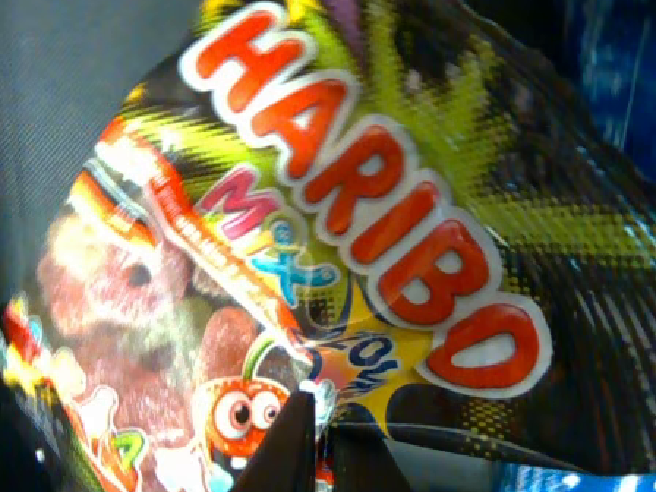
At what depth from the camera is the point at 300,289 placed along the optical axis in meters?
0.091

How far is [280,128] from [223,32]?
0.022m

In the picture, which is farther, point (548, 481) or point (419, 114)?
point (548, 481)

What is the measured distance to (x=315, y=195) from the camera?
8.9cm

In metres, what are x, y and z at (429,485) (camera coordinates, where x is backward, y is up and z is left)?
(-0.132, -0.067, -0.028)

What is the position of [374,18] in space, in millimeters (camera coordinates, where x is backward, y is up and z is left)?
(-85, 41, -8)

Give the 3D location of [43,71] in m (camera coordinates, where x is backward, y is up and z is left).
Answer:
(-0.114, 0.043, 0.070)

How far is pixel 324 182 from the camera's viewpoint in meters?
0.088

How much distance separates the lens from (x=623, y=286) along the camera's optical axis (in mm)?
87

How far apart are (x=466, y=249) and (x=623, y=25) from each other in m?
0.057

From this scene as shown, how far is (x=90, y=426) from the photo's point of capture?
0.121m

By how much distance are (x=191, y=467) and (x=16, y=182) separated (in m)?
0.086

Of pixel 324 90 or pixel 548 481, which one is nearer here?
pixel 324 90

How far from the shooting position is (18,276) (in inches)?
5.15

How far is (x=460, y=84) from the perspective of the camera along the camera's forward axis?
3.32 inches

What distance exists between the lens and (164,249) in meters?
0.098

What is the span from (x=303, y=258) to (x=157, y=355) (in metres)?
0.044

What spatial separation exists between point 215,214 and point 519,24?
0.073m

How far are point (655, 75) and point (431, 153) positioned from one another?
0.167ft

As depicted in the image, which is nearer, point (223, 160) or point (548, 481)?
point (223, 160)

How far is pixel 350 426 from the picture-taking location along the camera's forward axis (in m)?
0.076
